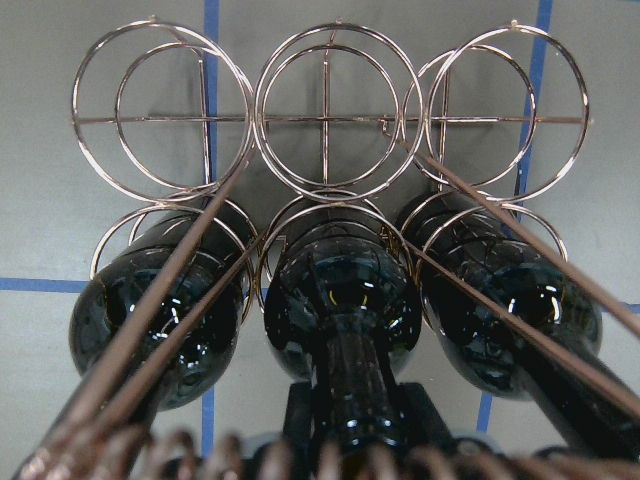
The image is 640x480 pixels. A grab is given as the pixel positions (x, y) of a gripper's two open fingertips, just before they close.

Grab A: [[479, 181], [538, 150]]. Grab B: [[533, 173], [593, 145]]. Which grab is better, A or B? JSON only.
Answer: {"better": "B", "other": "slips"}

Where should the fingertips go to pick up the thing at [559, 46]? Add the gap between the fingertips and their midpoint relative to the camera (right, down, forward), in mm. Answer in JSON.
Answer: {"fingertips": [[541, 177], [591, 57]], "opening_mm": 79, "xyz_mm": [154, -76, 295]}

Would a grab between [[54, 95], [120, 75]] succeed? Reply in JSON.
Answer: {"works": true}

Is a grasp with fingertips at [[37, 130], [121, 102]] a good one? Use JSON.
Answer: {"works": true}

